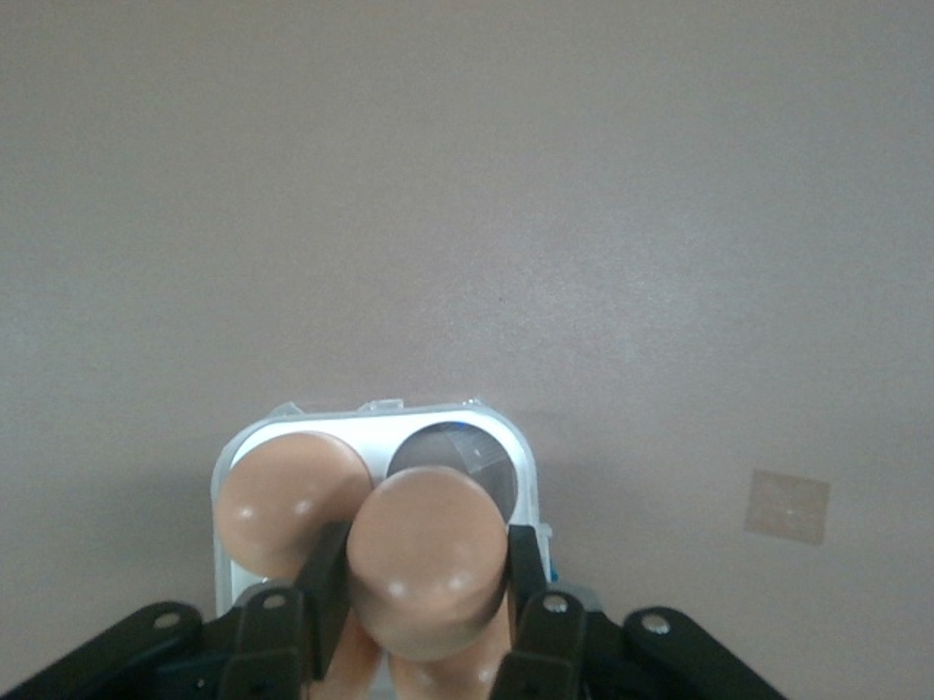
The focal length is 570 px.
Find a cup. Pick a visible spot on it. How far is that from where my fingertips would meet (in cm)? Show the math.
Where the fingertips would meet: at (433, 557), depth ≈ 16.4 cm
Cup: at (286, 499), depth ≈ 15.8 cm
Ahead = object depth - fingertip depth = 15.8 - 16.4 = -0.6 cm
Right of the fingertips ≈ -4.1 cm
Down from the fingertips ≈ -1.8 cm
Total distance = √(ahead² + right² + down²) = √((-0.6)² + (-4.1)² + (-1.8)²) = 4.5 cm
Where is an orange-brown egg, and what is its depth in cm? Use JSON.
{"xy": [428, 562], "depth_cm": 13.7}
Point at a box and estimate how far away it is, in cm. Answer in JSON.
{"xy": [292, 425], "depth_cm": 18.3}
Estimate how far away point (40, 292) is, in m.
0.219
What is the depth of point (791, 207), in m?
0.218
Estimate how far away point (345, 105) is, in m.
0.224
